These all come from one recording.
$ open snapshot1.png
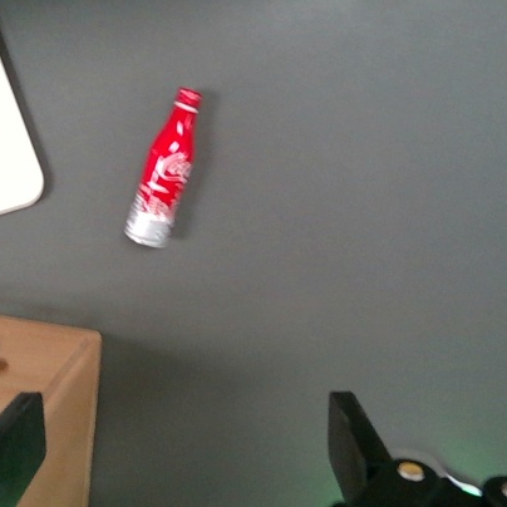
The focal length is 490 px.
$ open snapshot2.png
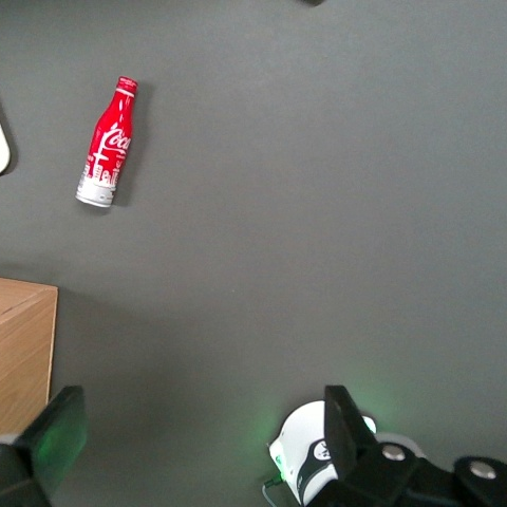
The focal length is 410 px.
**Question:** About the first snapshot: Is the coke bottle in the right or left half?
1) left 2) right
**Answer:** 1

